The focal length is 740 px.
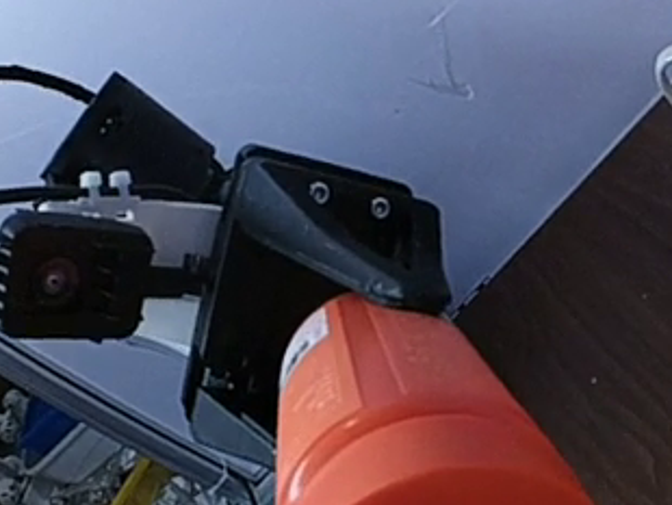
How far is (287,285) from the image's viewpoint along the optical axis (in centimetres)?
24.4

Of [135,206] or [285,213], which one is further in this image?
[135,206]

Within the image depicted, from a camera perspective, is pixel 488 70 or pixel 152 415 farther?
pixel 152 415

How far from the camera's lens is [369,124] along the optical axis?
712 millimetres

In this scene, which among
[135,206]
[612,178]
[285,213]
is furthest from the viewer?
[612,178]

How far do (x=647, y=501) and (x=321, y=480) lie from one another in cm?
43.3

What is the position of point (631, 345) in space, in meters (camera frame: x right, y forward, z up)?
(0.233, 0.547, -0.074)

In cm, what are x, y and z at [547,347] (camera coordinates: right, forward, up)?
(18.4, 62.0, -8.4)

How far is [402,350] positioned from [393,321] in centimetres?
2.2

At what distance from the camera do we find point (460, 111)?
725 mm

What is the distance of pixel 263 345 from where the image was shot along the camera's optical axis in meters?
0.246

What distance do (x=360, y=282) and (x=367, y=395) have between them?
66 millimetres

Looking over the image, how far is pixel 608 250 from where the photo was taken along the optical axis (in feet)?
2.069

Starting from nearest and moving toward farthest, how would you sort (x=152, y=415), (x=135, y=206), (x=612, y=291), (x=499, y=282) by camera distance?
(x=135, y=206), (x=612, y=291), (x=499, y=282), (x=152, y=415)

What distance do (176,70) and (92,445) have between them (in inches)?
22.48

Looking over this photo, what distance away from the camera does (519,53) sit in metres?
0.712

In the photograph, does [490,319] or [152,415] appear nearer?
[490,319]

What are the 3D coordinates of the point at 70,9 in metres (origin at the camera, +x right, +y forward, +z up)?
(-0.243, 0.611, 0.214)

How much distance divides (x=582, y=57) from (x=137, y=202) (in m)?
0.613

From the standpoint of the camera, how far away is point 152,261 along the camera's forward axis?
0.225 meters

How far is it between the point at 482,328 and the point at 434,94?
9.29 inches

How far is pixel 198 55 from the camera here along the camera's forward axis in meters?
0.651

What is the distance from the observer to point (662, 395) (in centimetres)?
49.5
